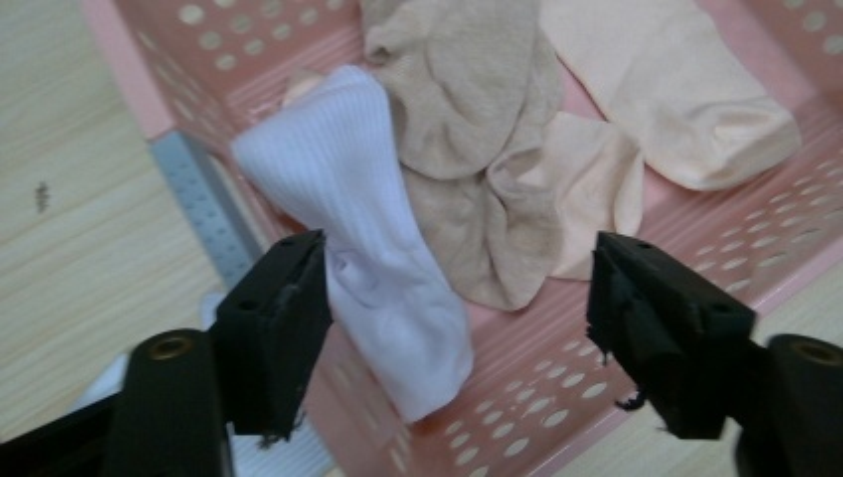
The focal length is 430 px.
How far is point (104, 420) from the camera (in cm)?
6.0
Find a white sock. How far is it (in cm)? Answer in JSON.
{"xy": [317, 159], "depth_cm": 16.6}
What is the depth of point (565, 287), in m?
0.207
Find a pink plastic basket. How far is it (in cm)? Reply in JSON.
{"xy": [203, 54], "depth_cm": 19.0}
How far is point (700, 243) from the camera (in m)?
0.204
